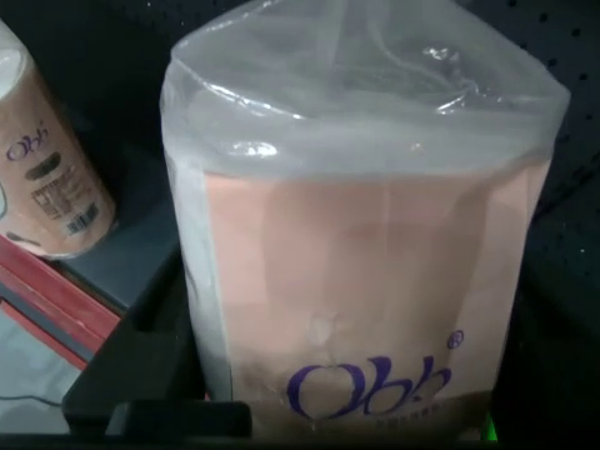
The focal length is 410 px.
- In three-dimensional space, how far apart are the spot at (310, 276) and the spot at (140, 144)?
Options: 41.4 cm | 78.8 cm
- 41.4 cm
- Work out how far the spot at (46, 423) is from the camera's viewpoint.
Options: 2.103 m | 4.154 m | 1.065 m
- 1.065 m
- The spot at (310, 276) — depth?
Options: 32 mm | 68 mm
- 68 mm
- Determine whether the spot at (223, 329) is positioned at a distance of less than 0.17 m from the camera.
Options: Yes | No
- Yes
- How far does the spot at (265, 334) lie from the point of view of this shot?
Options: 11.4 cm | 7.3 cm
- 7.3 cm
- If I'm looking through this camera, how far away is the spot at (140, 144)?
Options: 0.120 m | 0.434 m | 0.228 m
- 0.434 m
